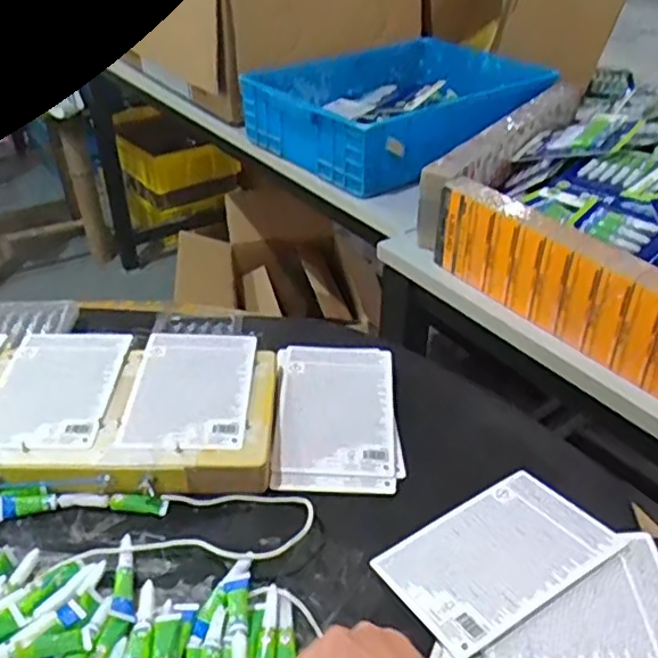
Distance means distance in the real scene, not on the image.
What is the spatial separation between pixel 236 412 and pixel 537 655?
32.3 centimetres

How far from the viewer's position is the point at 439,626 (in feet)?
1.616

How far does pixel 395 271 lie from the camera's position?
1001 millimetres

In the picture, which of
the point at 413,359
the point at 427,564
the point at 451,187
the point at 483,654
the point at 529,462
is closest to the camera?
the point at 483,654

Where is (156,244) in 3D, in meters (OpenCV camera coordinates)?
(-0.616, -0.303, 2.446)

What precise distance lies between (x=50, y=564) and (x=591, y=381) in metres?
0.566

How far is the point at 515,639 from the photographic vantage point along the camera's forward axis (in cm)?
47.9

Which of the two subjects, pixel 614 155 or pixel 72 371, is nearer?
pixel 72 371

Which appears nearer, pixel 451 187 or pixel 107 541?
pixel 107 541

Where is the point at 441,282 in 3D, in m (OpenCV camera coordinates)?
(0.151, -0.062, 0.924)

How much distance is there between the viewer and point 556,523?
0.561 m

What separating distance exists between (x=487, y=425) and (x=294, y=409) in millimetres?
193

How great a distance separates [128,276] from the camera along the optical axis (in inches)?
95.85

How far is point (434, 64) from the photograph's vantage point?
1.454 m

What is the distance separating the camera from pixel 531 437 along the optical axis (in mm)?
668

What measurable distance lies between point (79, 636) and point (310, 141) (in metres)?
0.874

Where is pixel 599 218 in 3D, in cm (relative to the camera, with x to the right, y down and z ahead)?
(33.2, -13.6, 84.0)

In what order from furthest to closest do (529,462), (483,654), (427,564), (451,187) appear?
1. (451,187)
2. (529,462)
3. (427,564)
4. (483,654)

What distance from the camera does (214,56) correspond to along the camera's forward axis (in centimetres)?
134.3

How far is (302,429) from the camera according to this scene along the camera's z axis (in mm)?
672

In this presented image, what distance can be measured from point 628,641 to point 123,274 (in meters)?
2.213

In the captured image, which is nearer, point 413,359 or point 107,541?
point 107,541

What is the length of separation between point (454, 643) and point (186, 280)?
1126 mm
